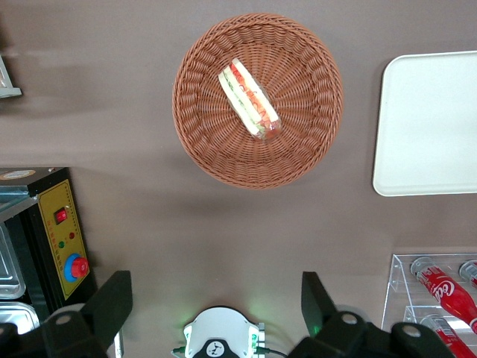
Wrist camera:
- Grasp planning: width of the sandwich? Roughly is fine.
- 5 centimeters.
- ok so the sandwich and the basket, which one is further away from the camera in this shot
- The basket.
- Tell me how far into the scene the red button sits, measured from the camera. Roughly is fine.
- 60 centimeters.
